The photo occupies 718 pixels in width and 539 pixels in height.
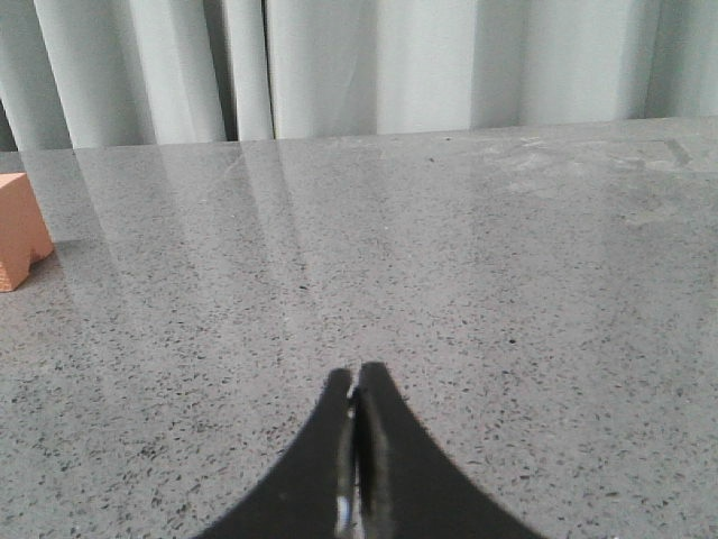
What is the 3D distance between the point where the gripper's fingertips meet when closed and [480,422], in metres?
0.120

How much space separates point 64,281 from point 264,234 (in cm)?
13.4

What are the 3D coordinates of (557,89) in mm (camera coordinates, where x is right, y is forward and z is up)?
(223, 616, 185)

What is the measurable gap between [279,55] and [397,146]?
166 mm

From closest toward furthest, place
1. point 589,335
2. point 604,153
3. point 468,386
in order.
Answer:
point 468,386
point 589,335
point 604,153

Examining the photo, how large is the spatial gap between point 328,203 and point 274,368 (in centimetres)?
21.9

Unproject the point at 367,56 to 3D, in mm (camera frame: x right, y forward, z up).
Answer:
(13, 620, 223)

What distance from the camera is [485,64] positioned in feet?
1.980

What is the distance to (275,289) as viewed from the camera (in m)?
0.332

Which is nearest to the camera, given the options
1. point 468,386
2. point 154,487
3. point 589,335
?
point 154,487

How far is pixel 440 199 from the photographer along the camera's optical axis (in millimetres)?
446

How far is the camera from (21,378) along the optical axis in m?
0.270

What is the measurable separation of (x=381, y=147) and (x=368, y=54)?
113 mm

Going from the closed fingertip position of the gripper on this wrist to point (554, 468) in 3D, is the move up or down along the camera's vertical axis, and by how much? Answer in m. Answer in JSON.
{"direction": "down", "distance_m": 0.044}

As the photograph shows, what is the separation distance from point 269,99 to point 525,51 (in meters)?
0.291

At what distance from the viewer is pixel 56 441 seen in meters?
0.229

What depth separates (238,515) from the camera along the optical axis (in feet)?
0.214

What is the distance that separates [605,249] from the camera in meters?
0.347

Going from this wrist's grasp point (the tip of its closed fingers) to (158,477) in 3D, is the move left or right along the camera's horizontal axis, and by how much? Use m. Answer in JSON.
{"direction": "left", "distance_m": 0.076}

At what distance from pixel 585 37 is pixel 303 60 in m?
0.300

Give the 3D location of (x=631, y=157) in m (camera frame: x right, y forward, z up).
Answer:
(0.249, 0.502, 0.089)

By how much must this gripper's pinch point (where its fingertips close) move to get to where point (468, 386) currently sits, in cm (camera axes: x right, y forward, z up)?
(4.6, 12.5, -2.5)

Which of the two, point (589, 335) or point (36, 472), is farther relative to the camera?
point (589, 335)

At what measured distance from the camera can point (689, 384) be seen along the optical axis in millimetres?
233

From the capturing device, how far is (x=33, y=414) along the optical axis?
24.5cm

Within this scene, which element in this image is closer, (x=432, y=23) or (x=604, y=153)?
(x=604, y=153)

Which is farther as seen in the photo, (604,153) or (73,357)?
(604,153)
